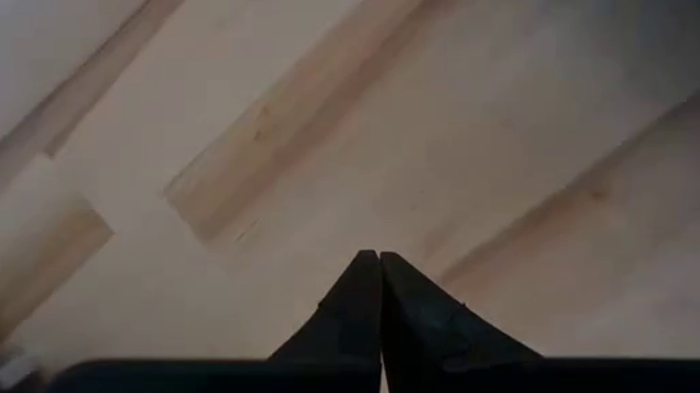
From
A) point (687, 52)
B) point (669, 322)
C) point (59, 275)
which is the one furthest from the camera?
point (59, 275)

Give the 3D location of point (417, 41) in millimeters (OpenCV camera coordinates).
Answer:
(23, -53, 152)

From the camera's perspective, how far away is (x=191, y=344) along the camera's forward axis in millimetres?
193

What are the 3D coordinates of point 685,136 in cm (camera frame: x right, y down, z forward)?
(11.1, -2.0, 14.6)

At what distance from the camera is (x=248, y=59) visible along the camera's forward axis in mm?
161

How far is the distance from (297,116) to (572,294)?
12.1 cm

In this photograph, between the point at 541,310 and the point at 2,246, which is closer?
the point at 541,310

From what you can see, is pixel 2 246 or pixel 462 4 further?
pixel 2 246

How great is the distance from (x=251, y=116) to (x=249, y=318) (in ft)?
0.279

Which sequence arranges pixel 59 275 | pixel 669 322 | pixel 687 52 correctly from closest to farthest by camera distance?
pixel 687 52 → pixel 669 322 → pixel 59 275

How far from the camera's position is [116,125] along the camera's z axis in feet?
0.573

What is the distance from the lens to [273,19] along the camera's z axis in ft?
0.515

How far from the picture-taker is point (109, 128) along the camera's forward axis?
0.175m

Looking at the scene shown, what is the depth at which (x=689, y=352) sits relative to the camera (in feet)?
0.531

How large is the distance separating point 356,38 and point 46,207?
151 mm

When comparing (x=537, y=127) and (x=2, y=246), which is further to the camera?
(x=2, y=246)

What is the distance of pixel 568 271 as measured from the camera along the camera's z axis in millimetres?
161

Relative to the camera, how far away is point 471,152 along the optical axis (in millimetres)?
157

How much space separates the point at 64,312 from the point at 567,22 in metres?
0.237

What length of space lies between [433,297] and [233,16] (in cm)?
12.9

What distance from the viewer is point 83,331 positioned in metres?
0.200

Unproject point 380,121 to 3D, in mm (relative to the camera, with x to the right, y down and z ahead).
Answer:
(11, -27, 160)
